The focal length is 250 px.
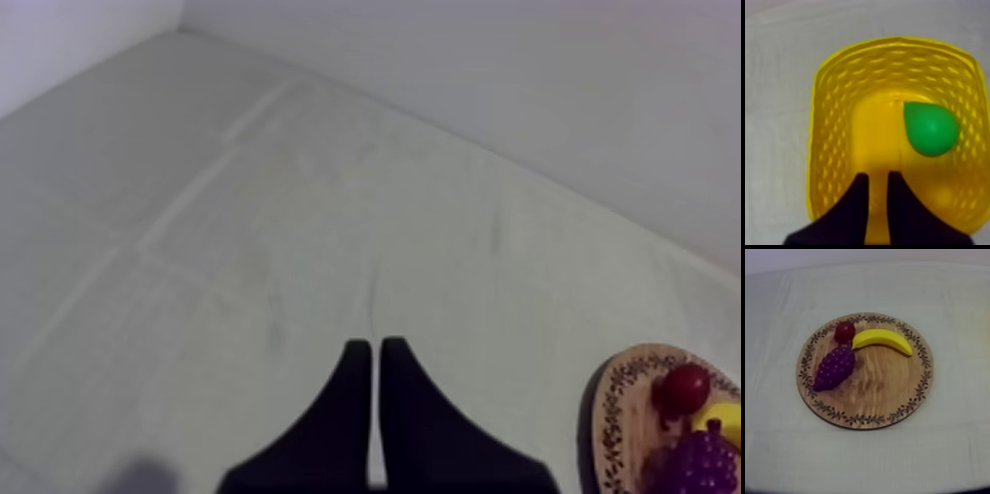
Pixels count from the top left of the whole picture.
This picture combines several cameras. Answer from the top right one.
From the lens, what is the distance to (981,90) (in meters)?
0.236

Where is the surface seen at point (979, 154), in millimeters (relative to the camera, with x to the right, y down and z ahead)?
(117, 34, 244)

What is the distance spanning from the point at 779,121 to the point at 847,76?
0.430 feet

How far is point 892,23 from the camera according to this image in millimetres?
388

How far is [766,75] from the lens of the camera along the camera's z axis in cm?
37.9

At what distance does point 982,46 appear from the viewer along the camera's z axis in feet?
1.182

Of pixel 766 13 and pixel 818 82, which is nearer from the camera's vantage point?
pixel 818 82

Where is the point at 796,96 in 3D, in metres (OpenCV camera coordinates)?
(-0.105, -0.038, 0.360)

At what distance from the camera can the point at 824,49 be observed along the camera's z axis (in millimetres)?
382

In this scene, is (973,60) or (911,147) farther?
(911,147)

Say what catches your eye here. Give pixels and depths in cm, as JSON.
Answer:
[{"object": "basket", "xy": [834, 117], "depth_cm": 28.7}, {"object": "pear", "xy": [930, 127], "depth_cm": 28.3}]

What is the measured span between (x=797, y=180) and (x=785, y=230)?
0.070 meters

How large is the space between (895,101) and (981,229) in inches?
8.11

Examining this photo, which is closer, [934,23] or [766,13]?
[934,23]

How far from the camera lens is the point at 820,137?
24.7cm

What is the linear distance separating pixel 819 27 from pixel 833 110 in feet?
0.622

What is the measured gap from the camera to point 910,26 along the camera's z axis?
38.4 cm

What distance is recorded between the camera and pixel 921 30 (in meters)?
0.379
